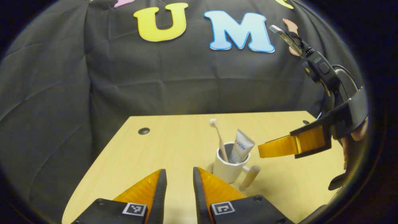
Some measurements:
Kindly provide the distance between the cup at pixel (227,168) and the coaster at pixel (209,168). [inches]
5.3
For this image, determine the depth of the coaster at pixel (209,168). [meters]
0.381
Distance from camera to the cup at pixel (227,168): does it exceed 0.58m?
Nope.
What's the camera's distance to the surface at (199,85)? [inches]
27.0
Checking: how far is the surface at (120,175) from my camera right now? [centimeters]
32.0
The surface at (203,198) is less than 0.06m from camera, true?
Nope.
